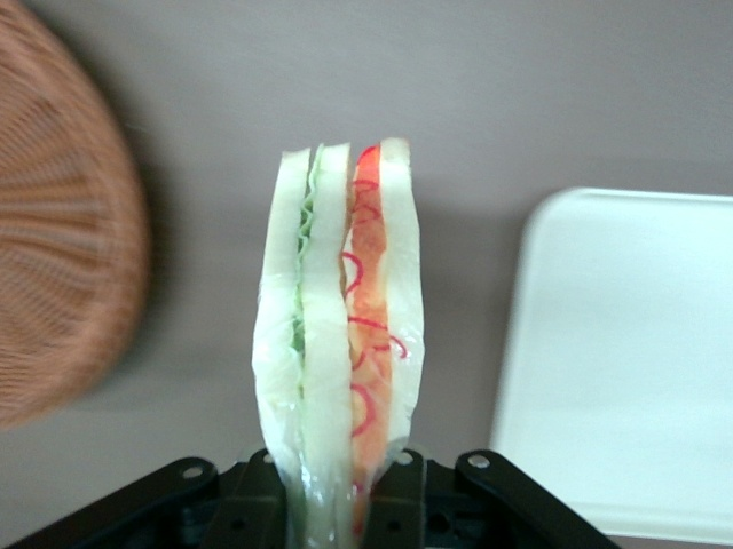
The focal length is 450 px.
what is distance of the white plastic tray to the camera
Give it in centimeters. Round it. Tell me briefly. Depth: 32 cm.
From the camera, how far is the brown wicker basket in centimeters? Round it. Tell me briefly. Estimated at 30 cm.
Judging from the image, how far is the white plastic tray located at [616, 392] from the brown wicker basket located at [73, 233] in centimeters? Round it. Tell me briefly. I get 40 cm.
